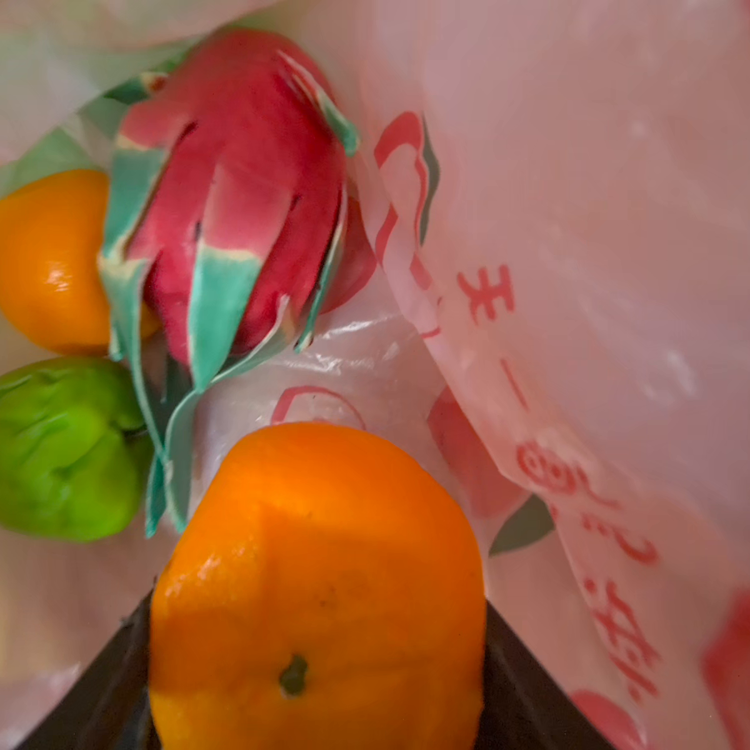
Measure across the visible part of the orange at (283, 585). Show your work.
Real size ≈ 6.0 cm
Endpoints: (157, 585), (484, 585)
Apparent size = 484 - 157 = 327 px
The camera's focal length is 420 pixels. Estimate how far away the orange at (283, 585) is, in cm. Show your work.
Distance = focal length * real size / apparent size = 420 * 6.0 / 327 = 7.7 cm
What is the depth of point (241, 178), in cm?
12.5
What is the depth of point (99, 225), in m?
0.16
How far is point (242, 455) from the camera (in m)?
0.09
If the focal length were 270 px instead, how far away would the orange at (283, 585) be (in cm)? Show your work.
Distance = focal length * real size / apparent size = 270 * 6.0 / 327 = 5.0 cm
